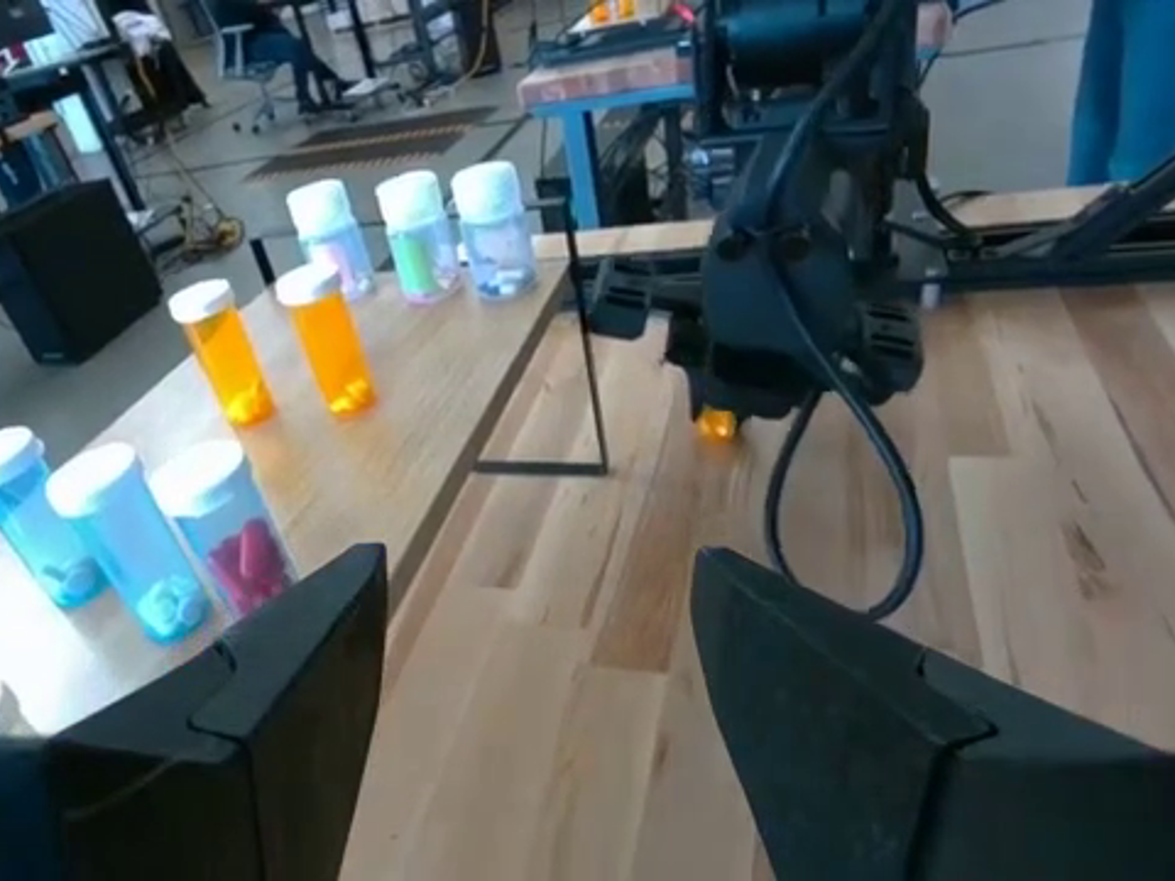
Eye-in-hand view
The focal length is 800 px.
Taking image rows numbered from the top, is the row of the yellow-orange medicine bottle near (201, 307) minus the row of the white cap near (1, 453) positive or negative?
Answer:
Negative.
If a spotlight sweeping sideways lit the small bottle near (485, 184) first and then the white cap near (1, 453), which way was it moving, right or left?
Answer:
Left.
Which direction, right or left as seen by the camera, moves the yellow-orange medicine bottle near (201, 307) horizontally farther from the small bottle near (485, 184)?
Answer:
Left.
In a mirrored copy of this image, which would be further right, the yellow-orange medicine bottle near (201, 307) or the white cap near (1, 453)?
Answer:
The white cap.
